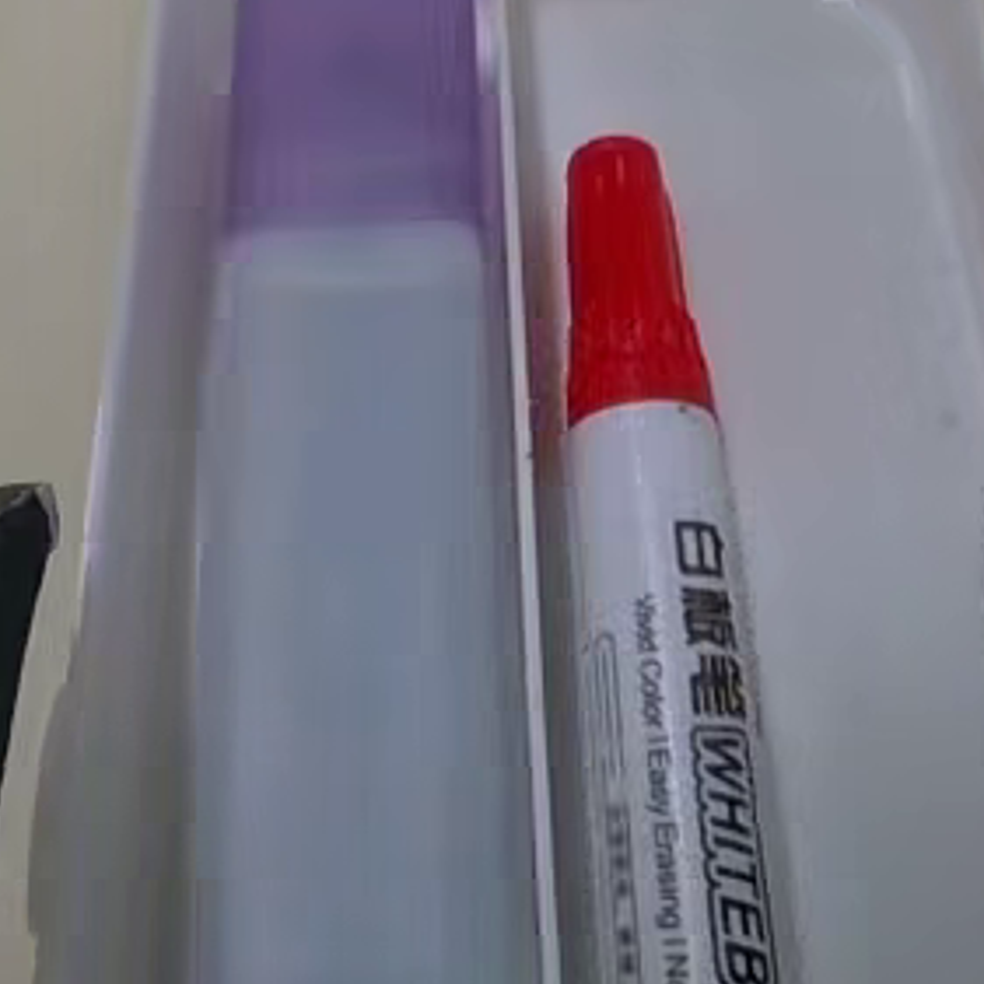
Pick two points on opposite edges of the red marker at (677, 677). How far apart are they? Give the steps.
Actual size: about 1.5 cm
Edge pixels: (582, 690), (756, 668)
Size in pixels = sqrt((756 - 582)^2 + (690 - 668)^2) = 175 px
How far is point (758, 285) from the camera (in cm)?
13.9
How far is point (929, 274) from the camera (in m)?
0.137
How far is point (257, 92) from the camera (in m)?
0.139
